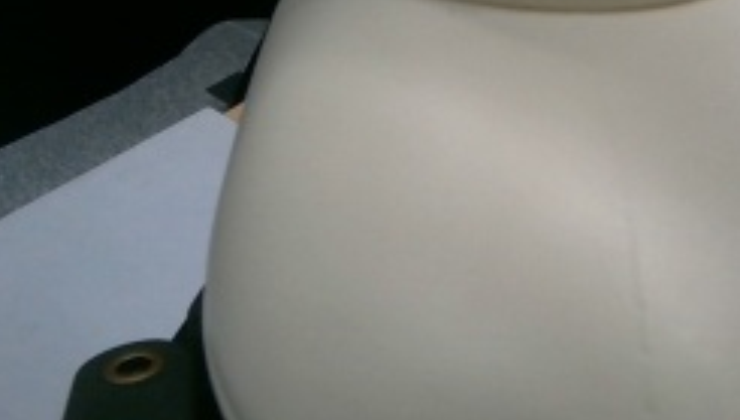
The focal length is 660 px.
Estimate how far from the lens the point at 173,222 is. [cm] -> Depth: 40.9 cm.
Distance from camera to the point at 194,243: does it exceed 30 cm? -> yes
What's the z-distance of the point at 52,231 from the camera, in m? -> 0.406 m, roughly.
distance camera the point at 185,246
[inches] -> The camera is 15.6 in from the point at 185,246.
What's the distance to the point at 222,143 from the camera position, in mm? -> It's roughly 458 mm from the lens.
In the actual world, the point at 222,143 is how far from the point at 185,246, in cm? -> Just about 9.2 cm.
